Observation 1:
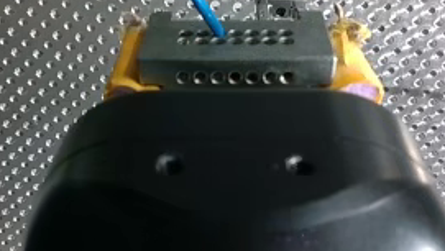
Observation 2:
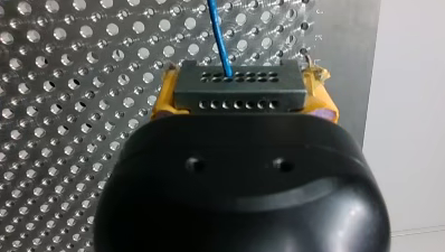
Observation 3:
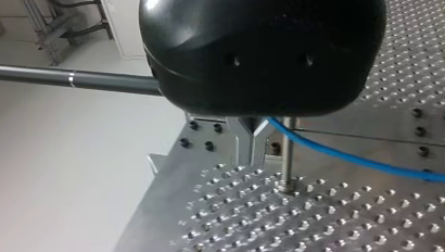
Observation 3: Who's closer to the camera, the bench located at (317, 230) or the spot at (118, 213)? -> The bench located at (317, 230).
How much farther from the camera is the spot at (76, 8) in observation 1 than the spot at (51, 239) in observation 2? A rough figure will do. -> 8cm.
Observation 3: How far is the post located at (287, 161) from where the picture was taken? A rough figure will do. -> Approximately 29cm.
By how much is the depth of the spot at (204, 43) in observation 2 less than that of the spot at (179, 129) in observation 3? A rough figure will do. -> 122cm.
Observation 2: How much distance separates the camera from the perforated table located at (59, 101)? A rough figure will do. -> Approximately 29cm.
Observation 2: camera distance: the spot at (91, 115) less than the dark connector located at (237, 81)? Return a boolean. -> False
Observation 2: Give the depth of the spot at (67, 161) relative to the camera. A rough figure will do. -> Approximately 31cm.
